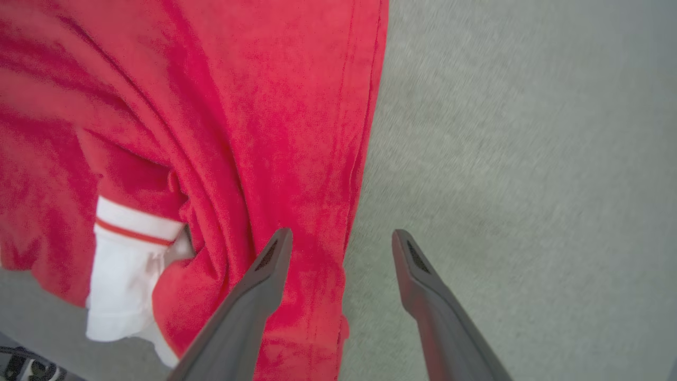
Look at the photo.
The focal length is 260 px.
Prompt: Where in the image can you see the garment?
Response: (238, 106)

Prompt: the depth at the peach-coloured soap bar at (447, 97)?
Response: no peach-coloured soap bar in this image

